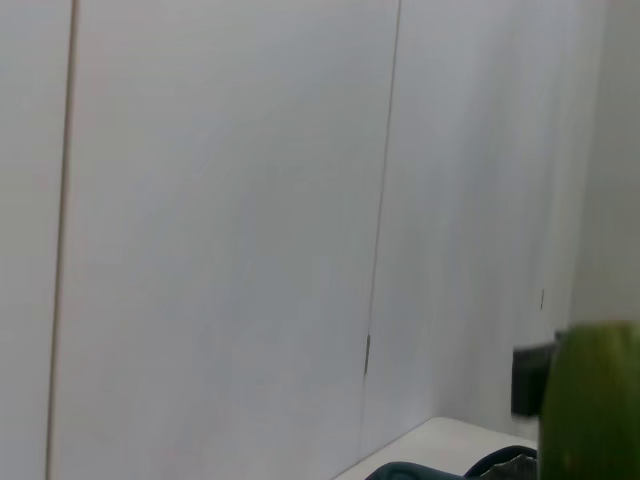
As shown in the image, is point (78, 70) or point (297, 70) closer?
point (78, 70)

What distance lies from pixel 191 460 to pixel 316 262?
200mm

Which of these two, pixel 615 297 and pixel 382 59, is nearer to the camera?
pixel 382 59

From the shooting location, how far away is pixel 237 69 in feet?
1.444

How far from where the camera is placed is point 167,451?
1.395 feet

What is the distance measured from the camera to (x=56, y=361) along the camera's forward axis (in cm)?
34.3

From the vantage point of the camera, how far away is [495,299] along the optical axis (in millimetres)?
1015

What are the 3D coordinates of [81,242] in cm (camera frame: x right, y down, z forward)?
(-13.2, 0.0, 34.8)

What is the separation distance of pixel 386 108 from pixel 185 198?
0.295 m

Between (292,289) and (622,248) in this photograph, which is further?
(622,248)

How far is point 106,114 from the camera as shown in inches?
13.85

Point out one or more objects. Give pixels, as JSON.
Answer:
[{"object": "cucumber", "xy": [594, 400]}]

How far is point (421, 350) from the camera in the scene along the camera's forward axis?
30.87 inches

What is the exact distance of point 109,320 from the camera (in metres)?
0.371

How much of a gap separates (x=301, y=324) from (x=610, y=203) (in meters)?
1.273

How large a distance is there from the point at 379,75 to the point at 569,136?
876 millimetres

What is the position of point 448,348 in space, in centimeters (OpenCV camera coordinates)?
(19.0, 14.9, 86.2)

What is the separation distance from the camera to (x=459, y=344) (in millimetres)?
898
